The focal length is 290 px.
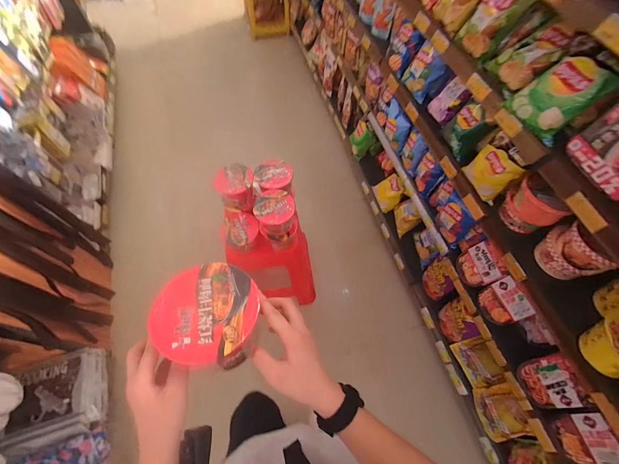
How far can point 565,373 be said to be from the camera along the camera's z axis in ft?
2.73

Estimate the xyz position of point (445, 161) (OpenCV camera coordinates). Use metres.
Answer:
(0.476, -0.247, 1.042)

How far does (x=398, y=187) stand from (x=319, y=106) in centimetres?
134.8

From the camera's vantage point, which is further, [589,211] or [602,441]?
[602,441]

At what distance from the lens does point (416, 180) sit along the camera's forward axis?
4.145 feet

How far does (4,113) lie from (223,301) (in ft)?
4.74

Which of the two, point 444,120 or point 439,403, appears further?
point 439,403

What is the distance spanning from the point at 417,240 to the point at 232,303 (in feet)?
3.93

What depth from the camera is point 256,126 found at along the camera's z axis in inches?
108.22

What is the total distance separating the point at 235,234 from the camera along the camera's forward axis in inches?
39.19

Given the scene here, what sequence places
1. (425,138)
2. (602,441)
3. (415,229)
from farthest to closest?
(415,229)
(425,138)
(602,441)

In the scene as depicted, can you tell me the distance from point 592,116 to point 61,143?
207.0 centimetres

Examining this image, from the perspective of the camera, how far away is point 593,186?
2.080ft

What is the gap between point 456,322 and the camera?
3.752ft

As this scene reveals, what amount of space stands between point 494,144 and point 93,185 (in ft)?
5.91

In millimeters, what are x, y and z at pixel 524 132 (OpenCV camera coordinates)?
(551, -253, 763)

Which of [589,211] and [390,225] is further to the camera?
[390,225]

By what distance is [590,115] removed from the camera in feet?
2.14

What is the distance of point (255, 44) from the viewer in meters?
2.49

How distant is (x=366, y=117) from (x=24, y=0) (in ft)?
5.90

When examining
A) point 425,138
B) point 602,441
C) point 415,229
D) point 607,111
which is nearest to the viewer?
point 607,111

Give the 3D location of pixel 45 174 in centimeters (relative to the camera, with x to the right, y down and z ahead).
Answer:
(-113.4, -24.3, 126.4)

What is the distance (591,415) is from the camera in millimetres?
793
